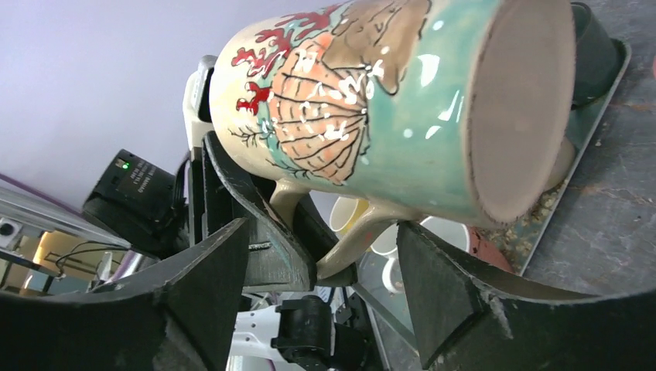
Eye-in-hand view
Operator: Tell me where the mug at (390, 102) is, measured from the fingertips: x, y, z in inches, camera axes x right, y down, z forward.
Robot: 0.7, -1.5, -2.4
